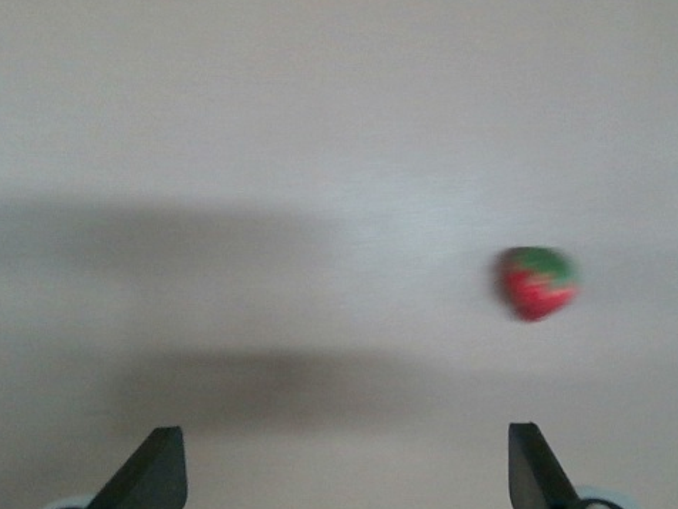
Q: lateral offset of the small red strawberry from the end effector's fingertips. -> Right by 8.3 cm.
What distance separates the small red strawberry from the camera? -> 25.6 cm.
